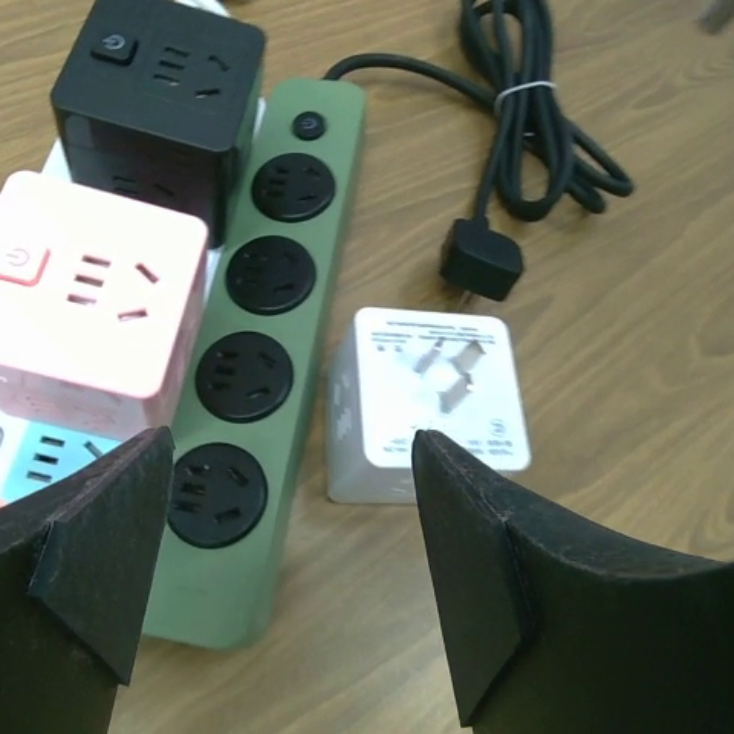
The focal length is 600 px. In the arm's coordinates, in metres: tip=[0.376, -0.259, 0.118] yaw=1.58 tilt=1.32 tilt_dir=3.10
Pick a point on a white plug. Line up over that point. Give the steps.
White plug: pixel (409, 370)
Spot straight below the gripper: (264, 496)
Offset right in the picture ~ 0.046 m
Offset up in the picture ~ 0.040 m
Picture right, in the arm's axes = (cos(yaw), sin(yaw)) = (cos(1.58), sin(1.58)) = (-0.009, 1.000)
Picture up, in the arm's axes = (-sin(yaw), cos(yaw)) = (-1.000, -0.009)
Move = offset right * picture right + offset up * picture up = 0.046 * (-0.009, 1.000) + 0.040 * (-1.000, -0.009) = (-0.040, 0.046) m
New position = tip + move = (0.376, -0.259) + (-0.040, 0.046) = (0.336, -0.213) m
Length of the move = sqrt((-0.040)**2 + 0.046**2) = 0.061 m
Lined up before moving (within 0.02 m)? 0.061 >= 0.02, so no
